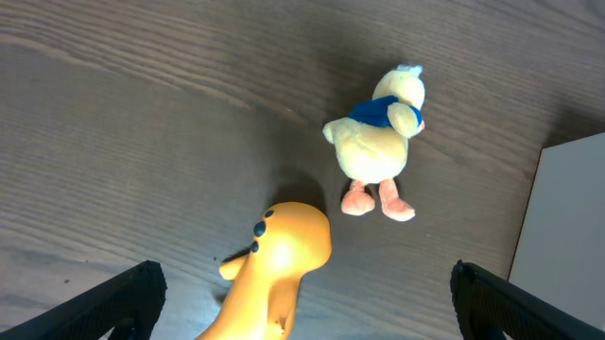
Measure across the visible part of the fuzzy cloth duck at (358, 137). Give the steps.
Real span ~ 8.0 cm
Opposite edges: (324, 134), (407, 143)
Apparent span = sqrt((407 - 324)**2 + (143 - 134)**2) = 83 px
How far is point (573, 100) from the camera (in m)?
0.353
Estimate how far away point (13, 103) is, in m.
0.306
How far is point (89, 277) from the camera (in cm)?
28.6
